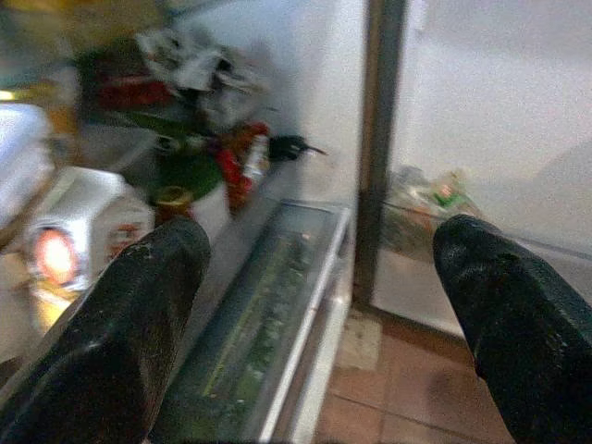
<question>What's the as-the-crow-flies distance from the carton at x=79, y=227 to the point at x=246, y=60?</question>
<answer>36.5 centimeters</answer>
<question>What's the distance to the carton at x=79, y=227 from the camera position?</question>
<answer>27.6 centimeters</answer>
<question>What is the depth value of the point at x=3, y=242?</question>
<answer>27.1 centimeters</answer>
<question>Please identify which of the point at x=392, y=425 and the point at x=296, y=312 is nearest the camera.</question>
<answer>the point at x=296, y=312</answer>
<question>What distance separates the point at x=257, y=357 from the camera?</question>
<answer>47.3 centimeters</answer>
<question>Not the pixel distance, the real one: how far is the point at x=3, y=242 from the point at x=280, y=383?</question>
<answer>31.3 centimeters</answer>
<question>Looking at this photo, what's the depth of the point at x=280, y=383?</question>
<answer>44.2 centimeters</answer>
